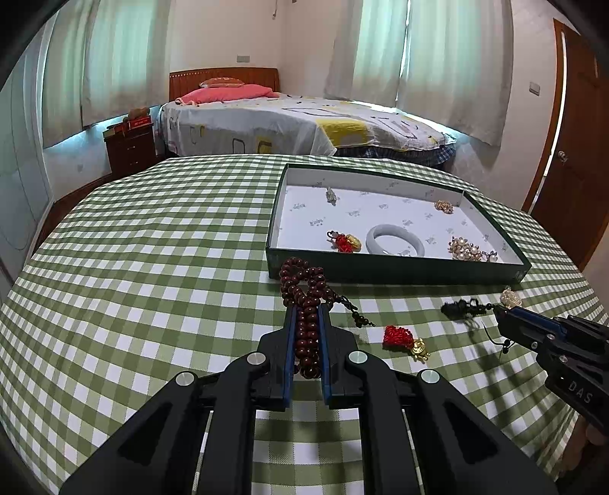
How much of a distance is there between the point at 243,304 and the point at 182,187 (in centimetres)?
27.1

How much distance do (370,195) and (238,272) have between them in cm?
24.5

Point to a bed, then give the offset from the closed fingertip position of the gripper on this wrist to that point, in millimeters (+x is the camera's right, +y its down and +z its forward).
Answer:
[305, 122], offset (-7, -404, 449)

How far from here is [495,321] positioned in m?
0.177

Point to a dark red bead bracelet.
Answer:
(305, 282)

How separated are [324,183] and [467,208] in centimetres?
26.6

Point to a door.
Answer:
(571,152)

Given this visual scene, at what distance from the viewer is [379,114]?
1.217 m

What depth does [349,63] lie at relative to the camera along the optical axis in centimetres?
155.4

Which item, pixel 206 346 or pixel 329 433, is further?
pixel 206 346

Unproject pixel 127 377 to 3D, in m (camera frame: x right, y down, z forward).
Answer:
(-0.131, 0.089, 0.113)

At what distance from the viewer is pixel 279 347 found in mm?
82

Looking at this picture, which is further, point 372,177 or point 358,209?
point 372,177

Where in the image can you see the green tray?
(400, 269)

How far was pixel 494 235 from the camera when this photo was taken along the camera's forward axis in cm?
27.9

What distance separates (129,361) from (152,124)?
2.109 meters

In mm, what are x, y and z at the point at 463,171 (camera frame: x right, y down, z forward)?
(1207, -642, 1437)

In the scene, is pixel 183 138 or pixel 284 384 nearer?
pixel 284 384

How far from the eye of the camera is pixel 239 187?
34.4 centimetres

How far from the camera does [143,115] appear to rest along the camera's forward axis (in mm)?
1378

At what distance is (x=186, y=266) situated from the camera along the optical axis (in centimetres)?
20.6

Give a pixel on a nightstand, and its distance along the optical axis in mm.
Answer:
(129,145), 1367 mm
